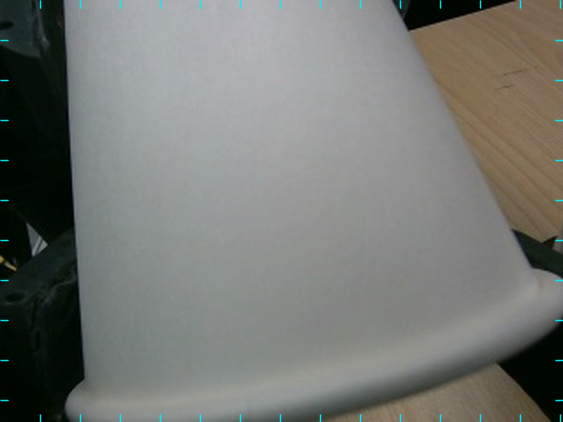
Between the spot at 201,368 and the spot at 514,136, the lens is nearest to the spot at 201,368.
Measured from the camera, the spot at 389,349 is fifty millimetres away.
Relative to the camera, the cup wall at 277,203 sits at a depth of fifty-two millimetres.
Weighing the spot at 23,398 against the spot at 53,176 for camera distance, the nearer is the spot at 23,398.
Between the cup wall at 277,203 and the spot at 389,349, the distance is twenty-four millimetres.
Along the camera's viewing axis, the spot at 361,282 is fifty-two millimetres out.
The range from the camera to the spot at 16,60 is sixty-four millimetres.
